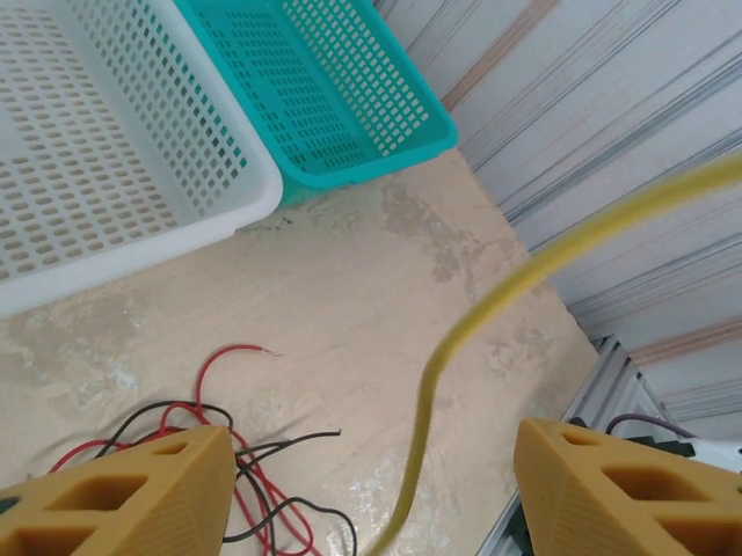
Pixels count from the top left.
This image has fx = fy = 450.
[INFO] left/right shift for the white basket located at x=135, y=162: left by 0.209 m
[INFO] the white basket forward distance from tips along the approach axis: 0.331 m
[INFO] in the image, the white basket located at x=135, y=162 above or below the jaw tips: above
